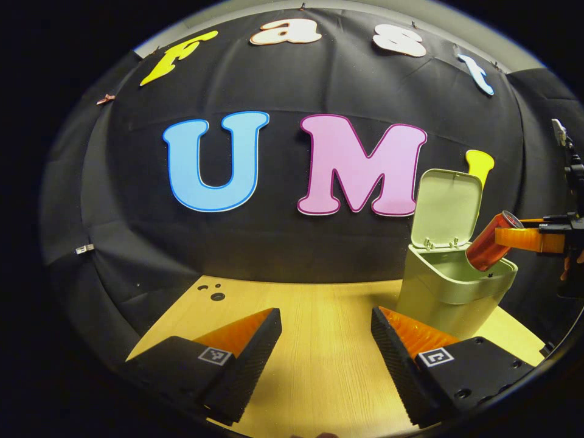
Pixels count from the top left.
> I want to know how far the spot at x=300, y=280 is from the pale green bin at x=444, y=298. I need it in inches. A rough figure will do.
19
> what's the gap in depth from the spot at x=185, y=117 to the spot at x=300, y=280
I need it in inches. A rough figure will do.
7
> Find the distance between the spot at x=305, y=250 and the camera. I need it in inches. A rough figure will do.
23
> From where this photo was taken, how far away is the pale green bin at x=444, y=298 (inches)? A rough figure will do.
8
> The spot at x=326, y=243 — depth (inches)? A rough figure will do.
22
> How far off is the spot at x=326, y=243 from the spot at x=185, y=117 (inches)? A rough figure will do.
24
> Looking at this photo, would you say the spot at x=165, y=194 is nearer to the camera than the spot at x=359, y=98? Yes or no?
no
